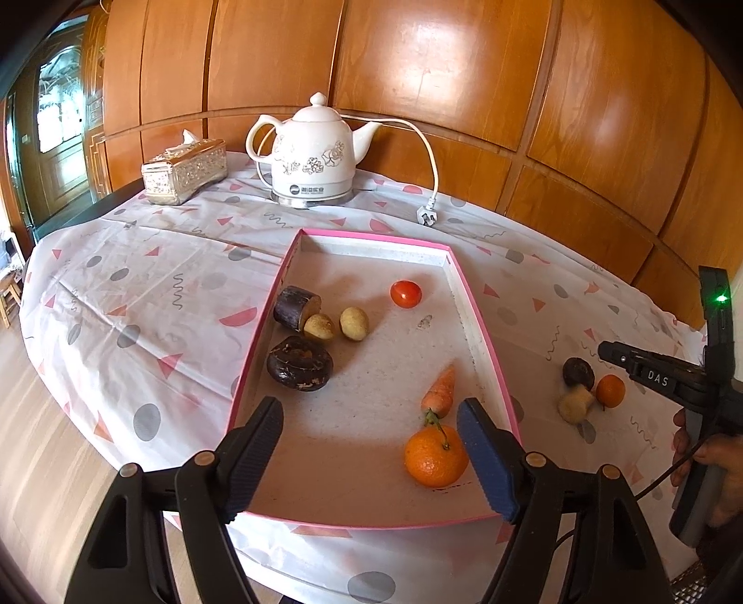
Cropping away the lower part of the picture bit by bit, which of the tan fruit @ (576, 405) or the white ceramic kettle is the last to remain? The white ceramic kettle
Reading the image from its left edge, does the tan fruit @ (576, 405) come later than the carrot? Yes
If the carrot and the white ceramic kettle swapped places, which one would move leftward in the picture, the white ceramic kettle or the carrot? The carrot
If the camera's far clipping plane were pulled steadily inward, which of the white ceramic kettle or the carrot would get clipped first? The white ceramic kettle
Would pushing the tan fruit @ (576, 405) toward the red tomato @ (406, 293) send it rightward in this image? No
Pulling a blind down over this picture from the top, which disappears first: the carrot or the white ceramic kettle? The white ceramic kettle
